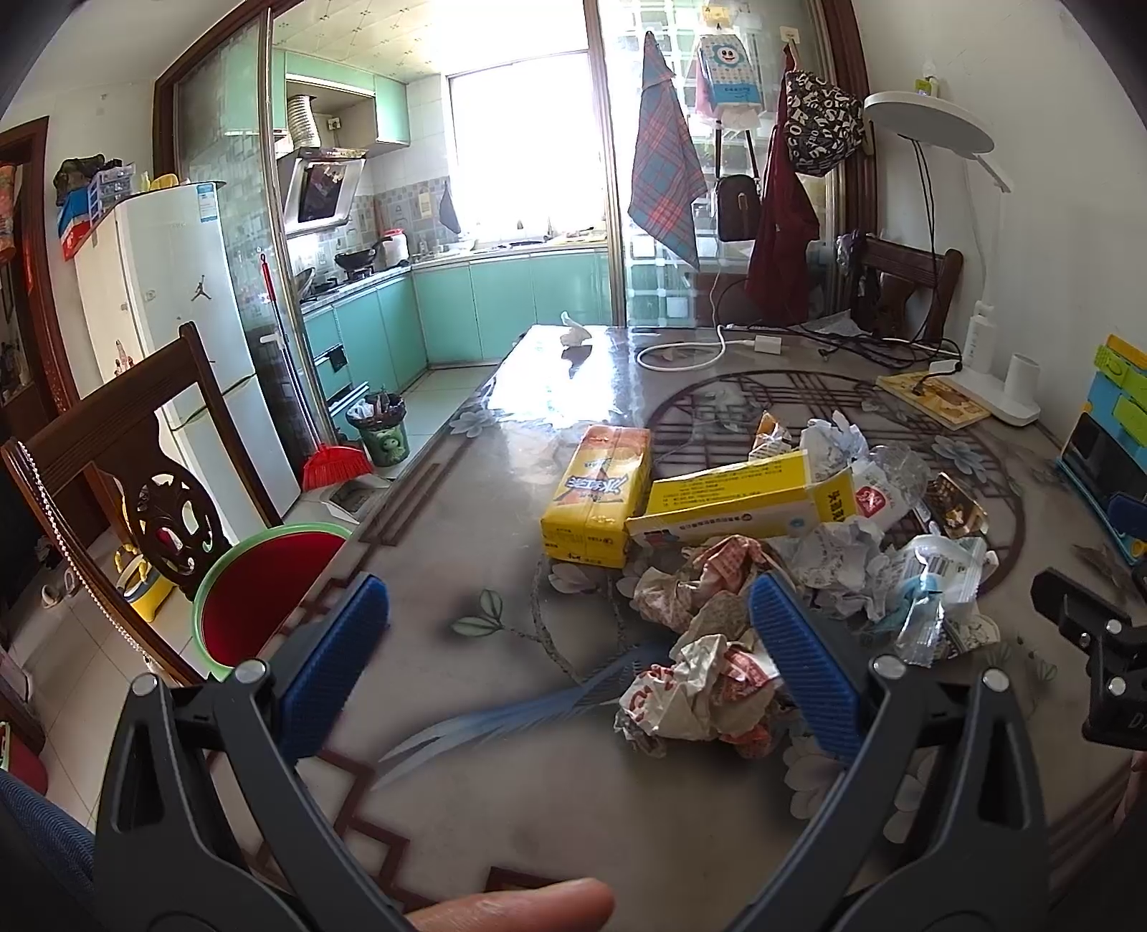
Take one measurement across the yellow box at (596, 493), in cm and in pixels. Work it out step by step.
True span: about 6.0 cm
Edges: (559, 483), (639, 505)
Span in the image = sqrt((639 - 559)^2 + (505 - 483)^2) = 83 px
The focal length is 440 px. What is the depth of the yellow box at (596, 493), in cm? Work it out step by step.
Distance = focal length * true span / span in the image = 440 * 6.0 / 83 = 31.8 cm
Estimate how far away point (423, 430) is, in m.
2.20
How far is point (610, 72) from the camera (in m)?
0.90
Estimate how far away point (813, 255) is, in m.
1.05
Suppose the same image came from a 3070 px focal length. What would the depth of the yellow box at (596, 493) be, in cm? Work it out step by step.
Distance = focal length * true span / span in the image = 3070 * 6.0 / 83 = 221.9 cm
